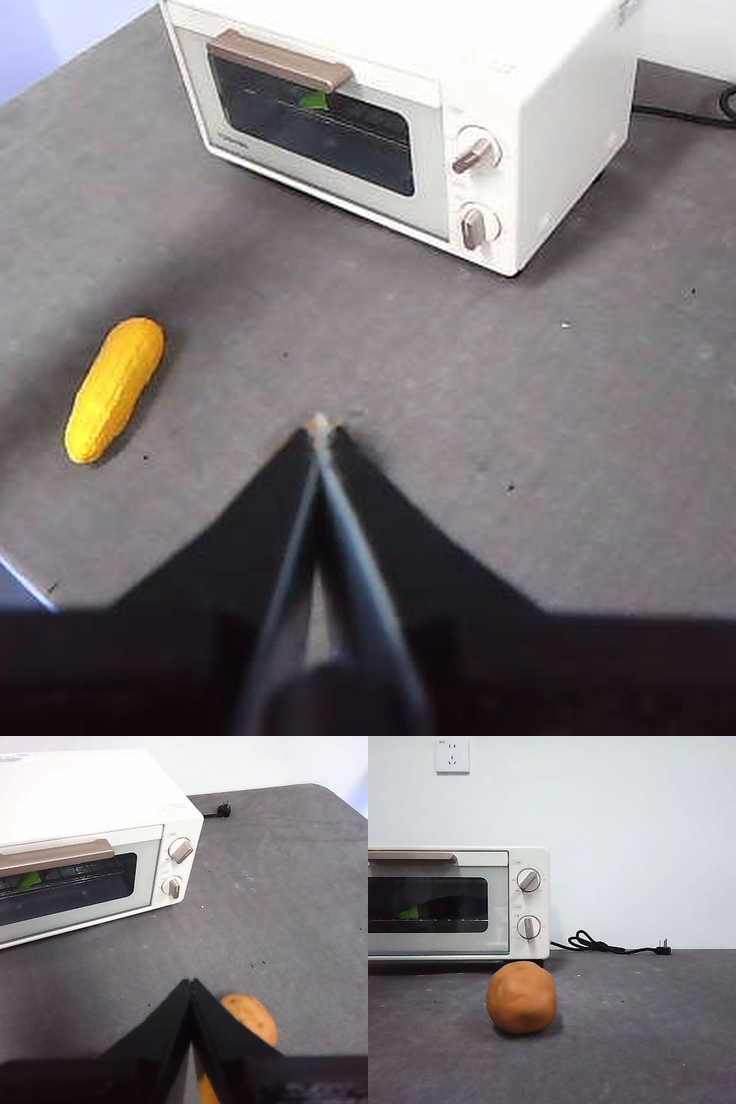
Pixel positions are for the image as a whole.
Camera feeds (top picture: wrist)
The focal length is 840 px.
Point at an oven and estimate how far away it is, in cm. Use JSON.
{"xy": [412, 71], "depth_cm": 61.1}
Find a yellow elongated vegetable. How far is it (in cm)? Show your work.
Position in the image: (116, 385)
Edges: (74, 463), (149, 318)
Apparent size = √((149 - 74)² + (463 - 318)²) = 163 px
Real size ≈ 13.0 cm
Distance from the camera = focal length × real size / apparent size = 840 × 13.0 / 163 = 67.0 cm
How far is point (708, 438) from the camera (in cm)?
60.1
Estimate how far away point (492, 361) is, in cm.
67.2
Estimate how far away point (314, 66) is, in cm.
65.5
